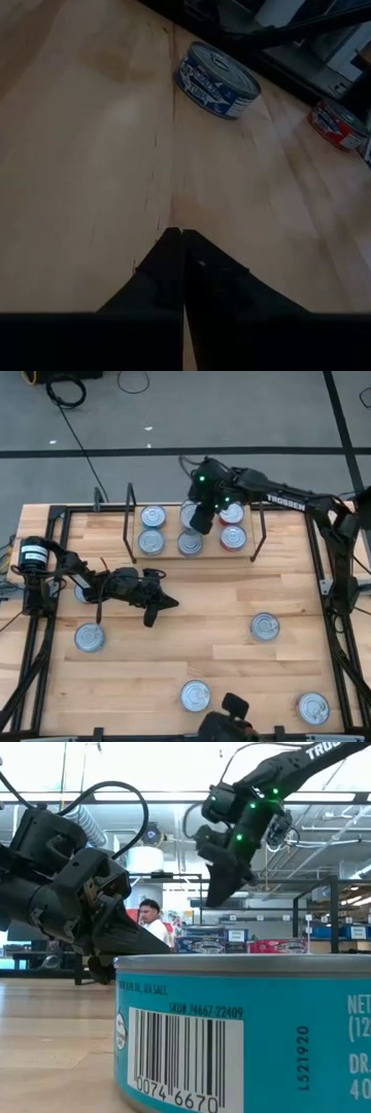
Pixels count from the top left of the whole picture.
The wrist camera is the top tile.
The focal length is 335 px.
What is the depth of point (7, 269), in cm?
12.3
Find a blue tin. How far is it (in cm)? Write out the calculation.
Pixel: (219, 79)
Edge pixels: (181, 60), (251, 103)
Size in pixels = √((251 - 181)² + (103 - 60)²) = 82 px
True size ≈ 7.8 cm
Depth = focal length × true size / size in pixels = 335 × 7.8 / 82 = 31.9 cm
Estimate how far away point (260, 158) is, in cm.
30.8
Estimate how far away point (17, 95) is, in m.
0.195
